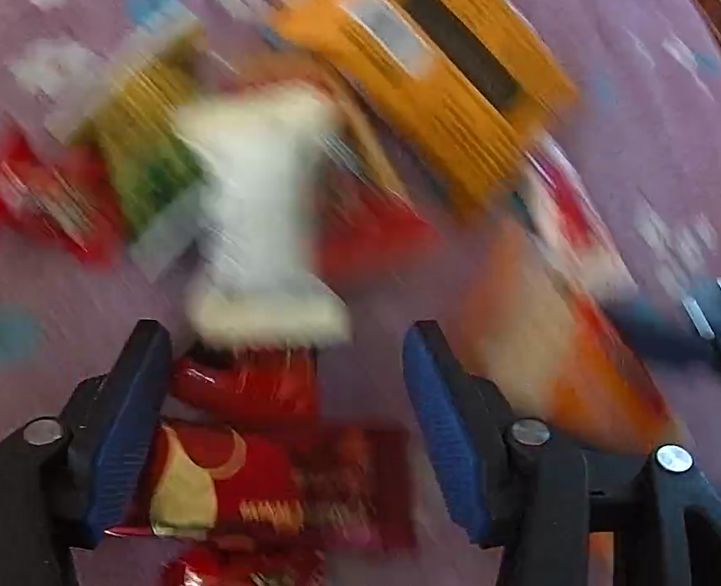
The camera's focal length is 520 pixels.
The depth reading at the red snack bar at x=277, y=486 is 4.2 in.
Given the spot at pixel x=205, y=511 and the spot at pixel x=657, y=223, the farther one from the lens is the spot at pixel x=657, y=223.
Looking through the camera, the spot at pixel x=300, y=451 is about 4.5 in away.
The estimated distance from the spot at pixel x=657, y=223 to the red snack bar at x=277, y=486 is 9.0 in.
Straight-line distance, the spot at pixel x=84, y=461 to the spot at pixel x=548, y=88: 7.4 in.
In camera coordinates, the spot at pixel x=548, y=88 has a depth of 7.0 in.
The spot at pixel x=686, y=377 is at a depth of 8.4 in.
